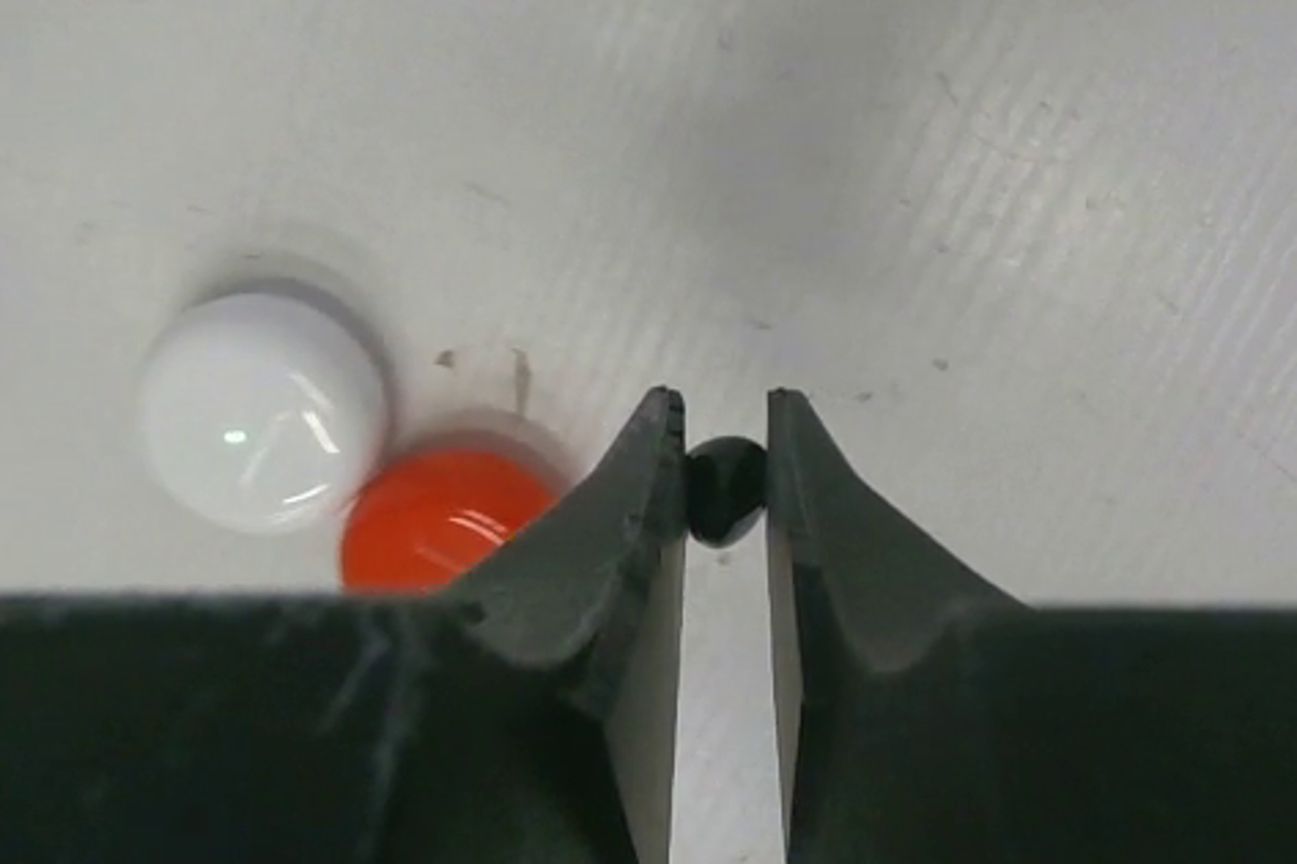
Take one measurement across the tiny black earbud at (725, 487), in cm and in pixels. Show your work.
True size ≈ 1.5 cm
Edge pixels: (725, 437), (725, 547)
Size in pixels = 547 - 437 = 110 px
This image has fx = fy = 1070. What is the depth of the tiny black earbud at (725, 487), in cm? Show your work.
Distance from the camera = focal length × true size / size in pixels = 1070 × 1.5 / 110 = 14.6 cm
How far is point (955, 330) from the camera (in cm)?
21.3
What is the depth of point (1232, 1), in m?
0.193
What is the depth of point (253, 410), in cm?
21.2
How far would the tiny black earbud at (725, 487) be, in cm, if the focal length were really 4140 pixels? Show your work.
Distance from the camera = focal length × true size / size in pixels = 4140 × 1.5 / 110 = 56.5 cm
